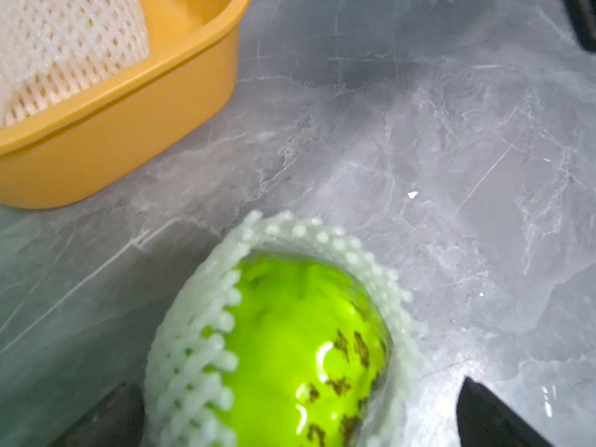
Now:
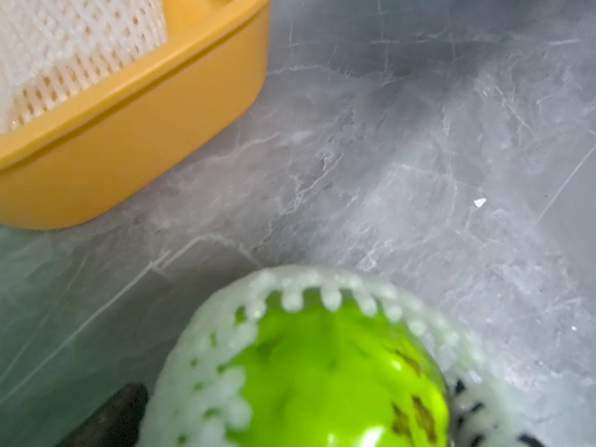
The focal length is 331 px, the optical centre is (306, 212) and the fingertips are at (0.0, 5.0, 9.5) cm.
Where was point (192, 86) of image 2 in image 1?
[173, 90]
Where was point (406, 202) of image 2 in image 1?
[352, 193]
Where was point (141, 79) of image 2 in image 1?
[131, 83]
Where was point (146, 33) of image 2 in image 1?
[131, 42]
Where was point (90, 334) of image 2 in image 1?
[77, 299]
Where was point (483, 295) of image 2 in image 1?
[411, 269]
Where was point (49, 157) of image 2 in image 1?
[47, 145]
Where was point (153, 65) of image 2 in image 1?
[142, 72]
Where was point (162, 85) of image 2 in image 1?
[146, 89]
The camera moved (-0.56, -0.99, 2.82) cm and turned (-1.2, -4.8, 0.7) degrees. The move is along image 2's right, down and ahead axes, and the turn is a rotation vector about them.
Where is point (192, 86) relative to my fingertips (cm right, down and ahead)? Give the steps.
Match in image 1: (173, 90)
Lens distortion: small
With the camera's turn undone = (173, 90) rotated by (1.2, 4.8, -0.7) degrees = (202, 87)
Parallax in x = 202 - 192 = 10 px
Pixels from centre = 202 - 306 = -104 px
Depth = (focal length * move right - pixels from centre * move ahead) / parallax = (331 * (-0.56) - (-104) * 2.82) / 10 = (-185.36 - (-293.28)) / 10 = 107.92 / 10 = 10.8 cm
Right of the camera ≈ -3.7 cm
Down from the camera ≈ -3.9 cm
Offset = (right, down, depth) - fingertips = (-3.7, -3.9, 10.8) - (0.0, 5.0, 9.5) = (-3.7, -8.9, 1.3) cm
Would the fingertips close on that exact spot? no
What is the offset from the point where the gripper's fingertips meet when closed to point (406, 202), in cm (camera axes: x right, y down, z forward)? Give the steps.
Match in image 1: (352, 193)
Lens distortion: small
With the camera's turn undone = (352, 193) rotated by (1.2, 4.8, -0.7) degrees = (380, 185)
Parallax in x = 380 - 406 = -26 px
Pixels from centre = 380 - 306 = 74 px
Depth = (focal length * move right - pixels from centre * move ahead) / parallax = (331 * (-0.56) - 74 * 2.82) / (-26) = (-185.36 - 208.68) / (-26) = -394.04 / (-26) = 15.2 cm
Right of the camera = (x - centre x) * depth / focal length = (406 - 306) * 15.2 / 331 = 4.6 cm
Down from the camera = (y - centre y) * depth / focal length = (202 - 212) * 15.2 / 331 = -0.5 cm
Offset = (right, down, depth) - fingertips = (4.6, -0.5, 15.2) - (0.0, 5.0, 9.5) = (4.6, -5.5, 5.7) cm
Would the fingertips close on that exact spot? no
